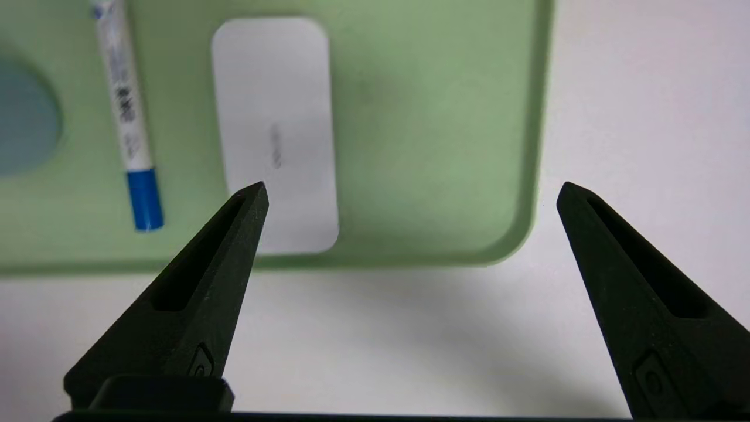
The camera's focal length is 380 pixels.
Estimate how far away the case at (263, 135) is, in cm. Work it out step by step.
Real span ≈ 6.1 cm
Opposite edges: (220, 138), (333, 132)
Span in pixels = √((333 − 220)² + (138 − 132)²) = 113 px
Depth = focal length × real span ÷ span in pixels = 380 × 6.1 ÷ 113 = 20.5 cm
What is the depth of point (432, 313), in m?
0.275
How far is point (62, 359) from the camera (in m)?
0.276
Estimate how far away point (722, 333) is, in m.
0.068
